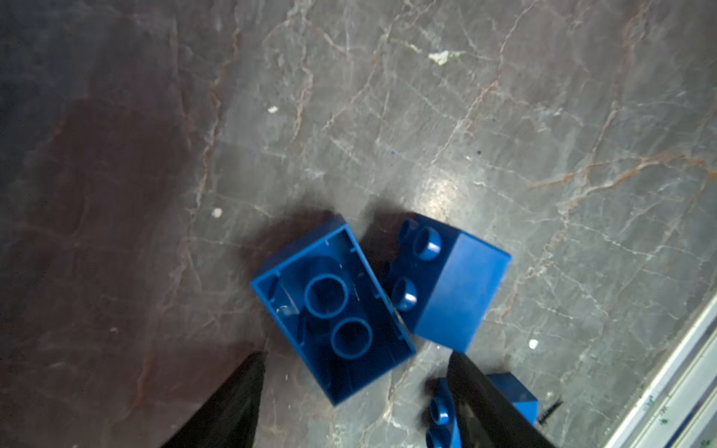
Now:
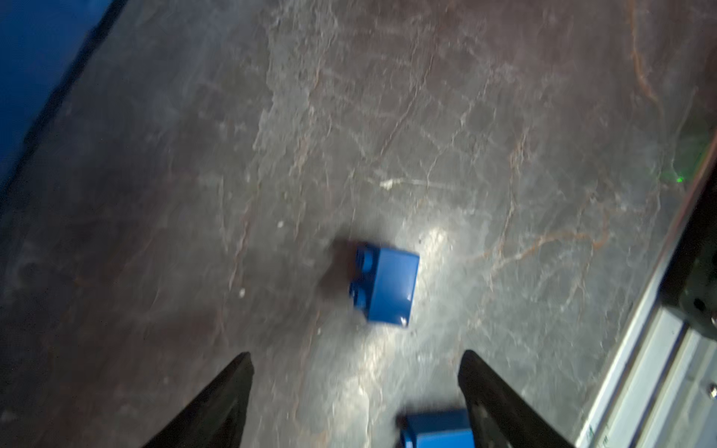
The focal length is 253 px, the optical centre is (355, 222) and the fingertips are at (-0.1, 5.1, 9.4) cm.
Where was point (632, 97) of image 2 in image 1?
out of view
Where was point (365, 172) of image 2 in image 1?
[407, 32]
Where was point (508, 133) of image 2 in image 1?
out of view
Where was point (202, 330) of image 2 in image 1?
[161, 261]
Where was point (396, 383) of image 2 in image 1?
[429, 341]
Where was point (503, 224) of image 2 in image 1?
[596, 136]
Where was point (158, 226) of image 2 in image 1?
[75, 97]
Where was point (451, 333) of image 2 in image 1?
[505, 282]
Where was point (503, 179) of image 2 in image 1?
[608, 64]
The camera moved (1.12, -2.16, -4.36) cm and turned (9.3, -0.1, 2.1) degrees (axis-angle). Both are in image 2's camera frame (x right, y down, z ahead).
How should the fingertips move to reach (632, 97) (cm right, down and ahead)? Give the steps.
In image 1: out of view, so can't triangulate
Estimated depth ~ 16.9 cm
Right of the camera ~ 18.6 cm
Down from the camera ~ -7.8 cm
Offset = (right, down, depth) - fingertips = (18.6, -7.8, 16.9) - (-0.1, 5.1, 9.4) = (18.7, -12.9, 7.5) cm
Between the fingers? no
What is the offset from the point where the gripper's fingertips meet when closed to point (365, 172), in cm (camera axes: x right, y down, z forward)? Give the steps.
In image 1: (407, 32)
Lens distortion: small
Without the rotation = (407, 32) rotated by (-9.3, 0.1, -2.1) degrees = (397, 88)
Parallax in y = 88 - 172 = -84 px
Pixels from centre = 88 - 222 = -134 px
Depth = (focal length * move down - pixels from centre * move ahead) / parallax = (253 * (-2.16) - (-134) * (-4.36)) / (-84) = (-546.48 - 584.24) / (-84) = -1130.72 / (-84) = 13.5 cm
Right of the camera ~ 0.5 cm
Down from the camera ~ -2.5 cm
Offset = (right, down, depth) - fingertips = (0.5, -2.5, 13.5) - (-0.1, 5.1, 9.4) = (0.6, -7.6, 4.1) cm
Between the fingers? no
